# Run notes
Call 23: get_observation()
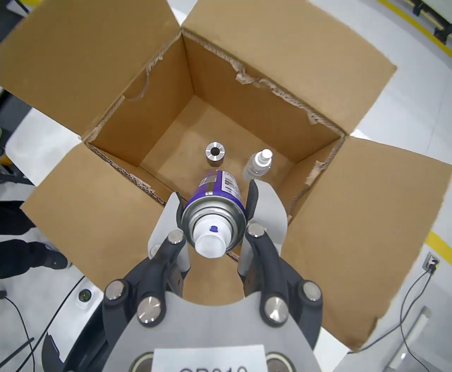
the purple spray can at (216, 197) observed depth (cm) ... 10.6
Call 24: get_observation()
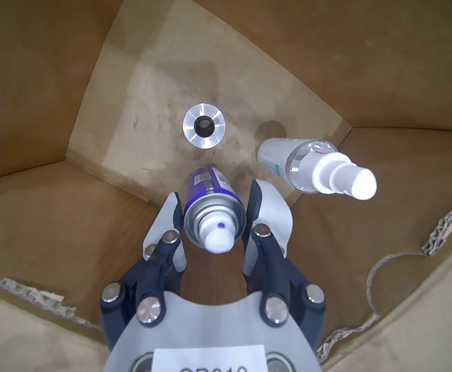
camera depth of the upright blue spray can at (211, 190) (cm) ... 11.0
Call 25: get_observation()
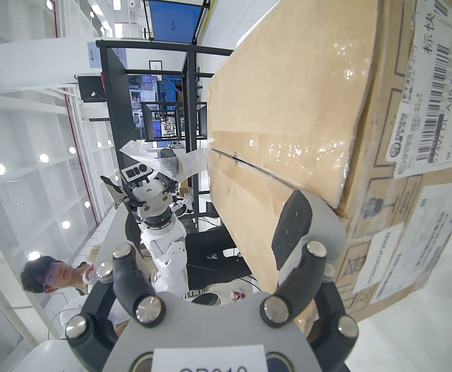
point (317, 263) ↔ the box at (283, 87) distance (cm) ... 10.5
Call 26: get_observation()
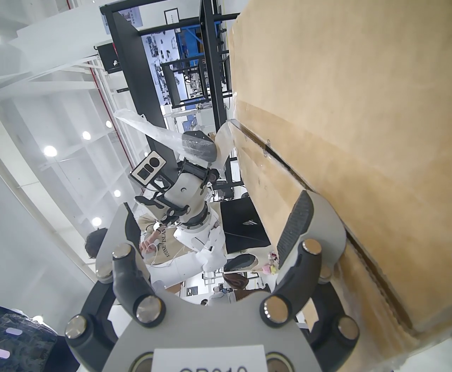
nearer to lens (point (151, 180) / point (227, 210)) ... point (151, 180)
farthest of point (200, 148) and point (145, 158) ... point (145, 158)
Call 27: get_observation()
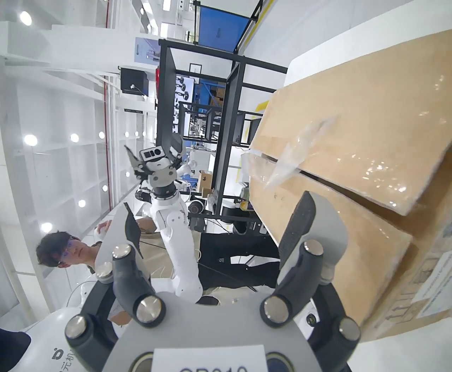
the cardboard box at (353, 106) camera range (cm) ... 14.7
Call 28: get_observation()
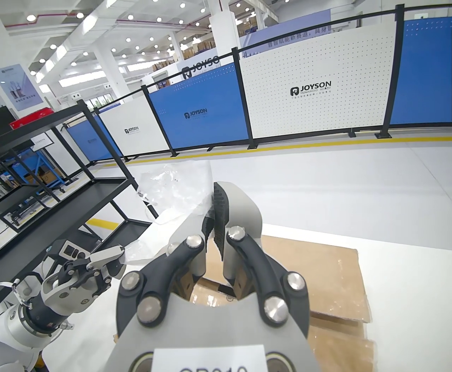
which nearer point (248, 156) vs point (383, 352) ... point (383, 352)
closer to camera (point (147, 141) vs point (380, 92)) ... point (380, 92)
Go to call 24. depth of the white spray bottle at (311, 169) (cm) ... 11.4
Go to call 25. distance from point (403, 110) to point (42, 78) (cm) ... 466.7
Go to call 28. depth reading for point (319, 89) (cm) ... 172.6
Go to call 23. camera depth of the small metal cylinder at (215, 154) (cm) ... 36.1
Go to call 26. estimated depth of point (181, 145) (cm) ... 25.1
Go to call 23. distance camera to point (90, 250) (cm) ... 20.4
